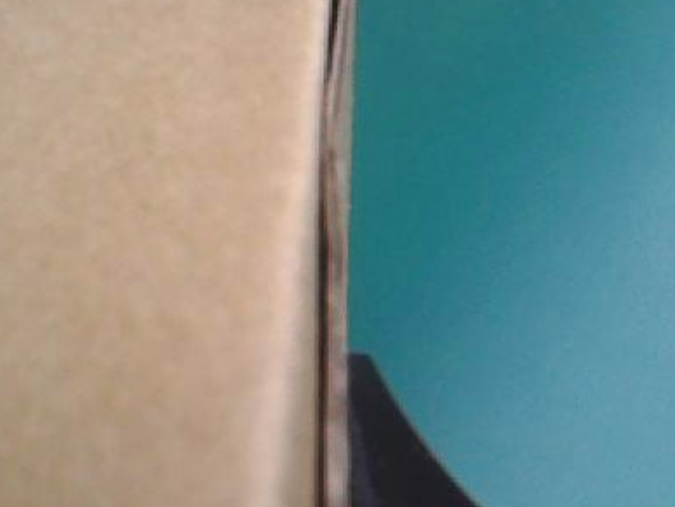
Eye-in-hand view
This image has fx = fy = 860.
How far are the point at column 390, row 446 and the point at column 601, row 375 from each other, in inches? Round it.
Just about 8 in.
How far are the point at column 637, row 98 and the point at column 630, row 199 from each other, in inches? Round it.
Just about 2 in.
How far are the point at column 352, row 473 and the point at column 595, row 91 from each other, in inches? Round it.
Just about 12 in.
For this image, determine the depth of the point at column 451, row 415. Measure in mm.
It's roughly 269 mm from the lens.
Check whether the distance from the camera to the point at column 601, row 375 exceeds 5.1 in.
Yes.
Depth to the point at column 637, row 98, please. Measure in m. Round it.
Somewhere near 0.35 m.
